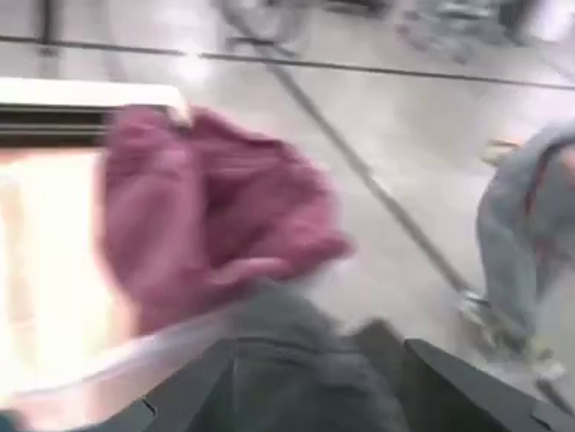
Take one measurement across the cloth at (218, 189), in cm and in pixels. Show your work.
Real size ≈ 15.8 cm
Endpoints: (102, 233), (304, 158)
Apparent size = sqrt((304 - 102)^2 + (233 - 158)^2) = 215 px
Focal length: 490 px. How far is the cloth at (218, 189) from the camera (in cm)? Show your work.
Distance = focal length * real size / apparent size = 490 * 15.8 / 215 = 36.0 cm
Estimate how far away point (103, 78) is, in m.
2.621
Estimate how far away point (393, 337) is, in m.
0.304
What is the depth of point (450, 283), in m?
2.124
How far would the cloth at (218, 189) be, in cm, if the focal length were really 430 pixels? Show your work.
Distance = focal length * real size / apparent size = 430 * 15.8 / 215 = 31.6 cm
